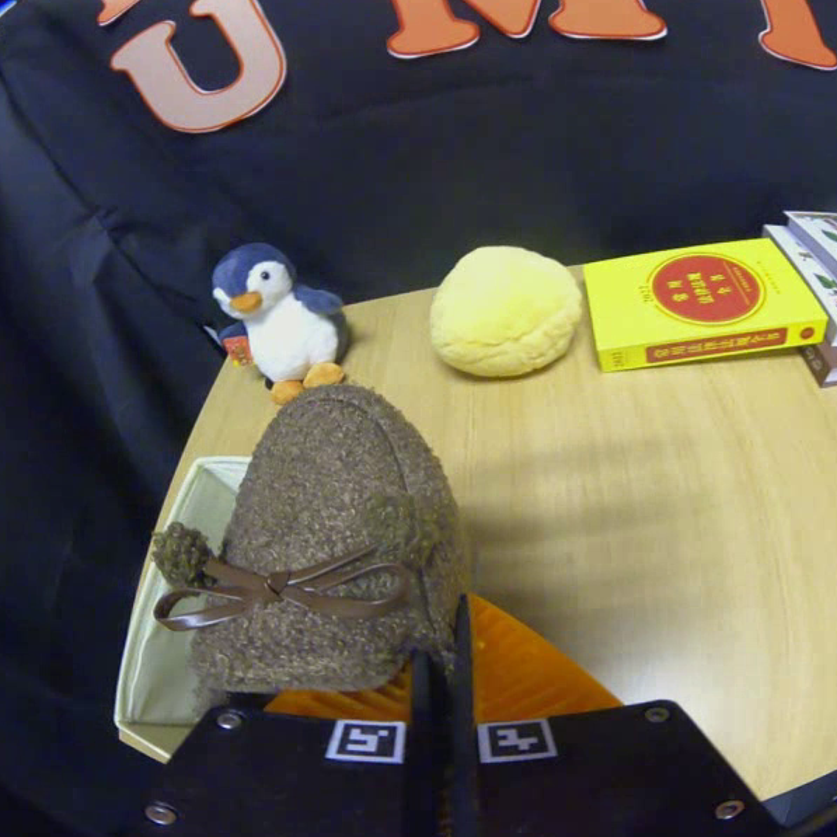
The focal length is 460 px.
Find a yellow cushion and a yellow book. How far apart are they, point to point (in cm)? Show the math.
Yellow cushion: at (505, 309), depth ≈ 45.0 cm
Yellow book: at (701, 302), depth ≈ 44.9 cm
Offset across the image ≈ 23.1 cm
Depth offset = 45.0 − 44.9 = 0.1 cm
Straight-line distance = √(offset across the image² + depth offset²) = √(23.1² + 0.1²) = 23.1 cm
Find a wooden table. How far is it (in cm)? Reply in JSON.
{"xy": [728, 509], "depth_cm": 35.4}
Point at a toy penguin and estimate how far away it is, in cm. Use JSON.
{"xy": [279, 320], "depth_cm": 53.6}
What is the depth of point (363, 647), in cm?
9.9
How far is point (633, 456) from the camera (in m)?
0.420
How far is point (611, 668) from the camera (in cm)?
30.4
